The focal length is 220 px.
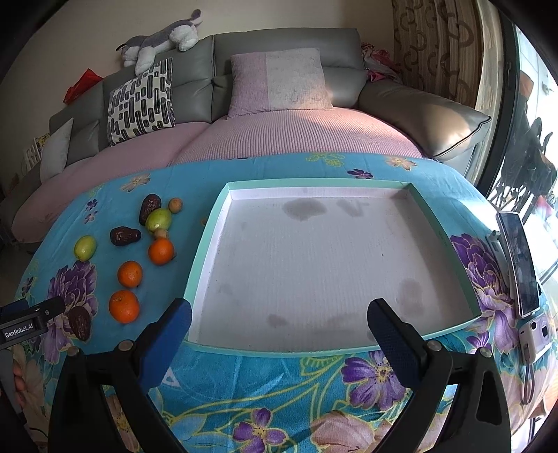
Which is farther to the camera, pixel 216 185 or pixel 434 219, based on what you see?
pixel 216 185

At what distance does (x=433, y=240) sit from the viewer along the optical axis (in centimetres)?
23.3

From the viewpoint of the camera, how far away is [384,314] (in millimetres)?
87

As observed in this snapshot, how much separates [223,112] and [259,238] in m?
0.895

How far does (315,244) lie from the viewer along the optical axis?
25.2cm

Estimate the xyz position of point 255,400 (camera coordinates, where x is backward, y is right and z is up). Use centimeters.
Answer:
(-13.8, -1.9, -13.1)

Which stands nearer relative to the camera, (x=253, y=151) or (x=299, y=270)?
(x=299, y=270)

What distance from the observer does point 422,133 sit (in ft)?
1.543

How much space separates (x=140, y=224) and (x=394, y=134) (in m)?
0.685

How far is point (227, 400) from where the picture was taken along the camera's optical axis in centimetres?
13.7

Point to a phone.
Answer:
(518,261)

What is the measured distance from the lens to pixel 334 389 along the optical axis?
0.140 meters

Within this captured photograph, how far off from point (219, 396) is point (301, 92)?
2.875 feet

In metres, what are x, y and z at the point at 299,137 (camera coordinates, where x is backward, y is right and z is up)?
(-0.502, 0.054, 0.261)

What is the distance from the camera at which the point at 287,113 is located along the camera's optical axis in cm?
65.1

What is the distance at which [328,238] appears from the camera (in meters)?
0.257

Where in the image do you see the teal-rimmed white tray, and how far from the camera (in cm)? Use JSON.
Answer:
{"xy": [205, 251], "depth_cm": 23.2}

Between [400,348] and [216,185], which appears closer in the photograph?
[400,348]

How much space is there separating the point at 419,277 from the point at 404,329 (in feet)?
0.565
